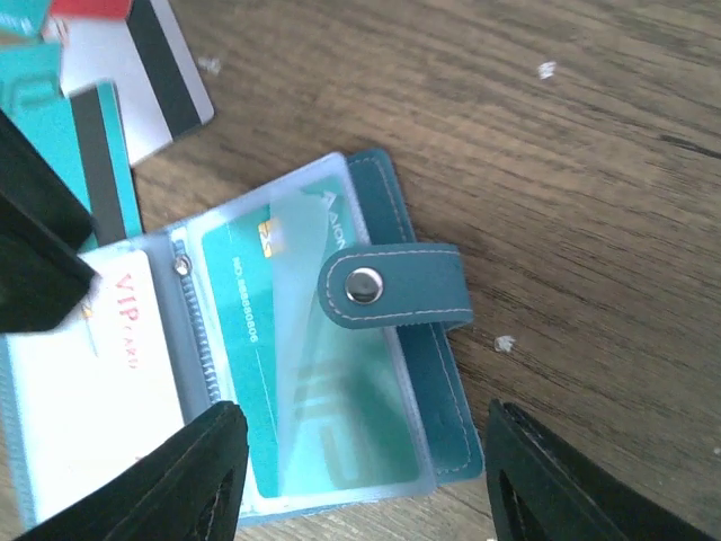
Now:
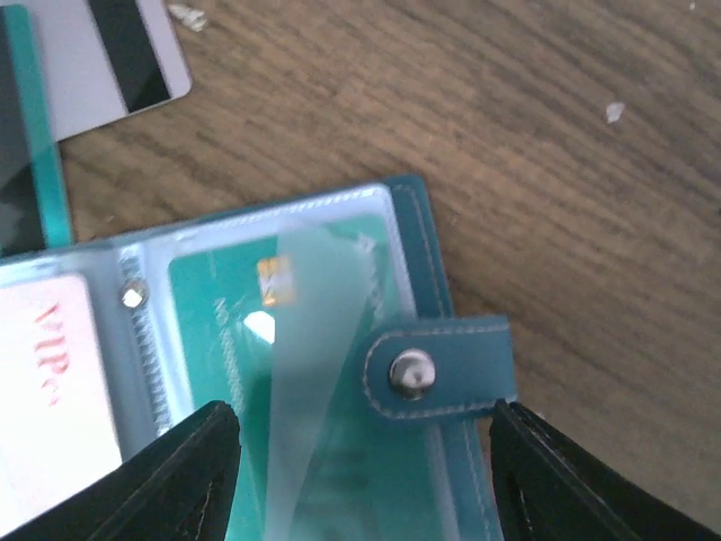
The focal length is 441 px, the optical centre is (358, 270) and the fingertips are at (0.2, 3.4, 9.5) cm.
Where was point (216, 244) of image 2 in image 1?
[230, 217]
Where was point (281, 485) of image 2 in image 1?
[285, 395]
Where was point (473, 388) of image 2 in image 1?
[420, 297]
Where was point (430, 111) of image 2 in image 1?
[389, 98]
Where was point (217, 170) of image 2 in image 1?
[235, 169]
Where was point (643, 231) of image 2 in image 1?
[588, 165]
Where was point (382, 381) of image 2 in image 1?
[340, 293]
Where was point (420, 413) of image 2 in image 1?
[374, 316]
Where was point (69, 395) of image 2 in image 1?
[140, 335]
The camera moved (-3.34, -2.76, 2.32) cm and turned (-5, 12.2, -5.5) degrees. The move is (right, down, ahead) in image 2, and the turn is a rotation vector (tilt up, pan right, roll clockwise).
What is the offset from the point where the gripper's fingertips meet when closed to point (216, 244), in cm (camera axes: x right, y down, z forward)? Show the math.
Same point in image 1: (230, 217)
Lens distortion: small
Corrected for the turn = (230, 217) rotated by (5, -12.2, 5.5) degrees = (125, 152)
Shift in y = 152 − 244 = -92 px
Pixels from centre = 152 − 270 = -118 px
Depth = (focal length × move down − pixels from centre × move ahead) / shift = (441 × (-2.76) − (-118) × 2.32) / (-92) = (-1217.16 − (-273.76)) / (-92) = -943.4 / (-92) = 10.3 cm
Right of the camera = (x − centre x) × depth / focal length = (216 − 358) × 10.3 / 441 = -3.3 cm
Down from the camera = (y − centre y) × depth / focal length = (244 − 270) × 10.3 / 441 = -0.6 cm
Offset = (right, down, depth) − fingertips = (-3.3, -0.6, 10.3) − (0.2, 3.4, 9.5) = (-3.5, -4.0, 0.8) cm
Between the fingers? no
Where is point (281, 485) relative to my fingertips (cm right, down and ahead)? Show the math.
Same point in image 1: (285, 395)
Lens distortion: small
Corrected for the turn = (285, 395) rotated by (5, -12.2, 5.5) degrees = (175, 348)
Shift in y = 348 − 485 = -137 px
Pixels from centre = 348 − 270 = 78 px
Depth = (focal length × move down − pixels from centre × move ahead) / shift = (441 × (-2.76) − 78 × 2.32) / (-137) = (-1217.16 − 180.96) / (-137) = -1398.12 / (-137) = 10.2 cm
Right of the camera = (x − centre x) × depth / focal length = (281 − 358) × 10.2 / 441 = -1.8 cm
Down from the camera = (y − centre y) × depth / focal length = (485 − 270) × 10.2 / 441 = 5.0 cm
Offset = (right, down, depth) − fingertips = (-1.8, 5.0, 10.2) − (0.2, 3.4, 9.5) = (-2.0, 1.6, 0.7) cm
Between the fingers? maybe
